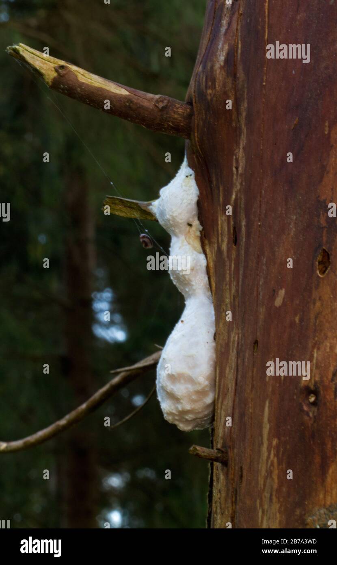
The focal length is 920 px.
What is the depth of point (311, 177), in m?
0.421
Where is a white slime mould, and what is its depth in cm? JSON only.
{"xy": [195, 317], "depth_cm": 48.2}
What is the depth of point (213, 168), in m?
0.475
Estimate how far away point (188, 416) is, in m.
0.484
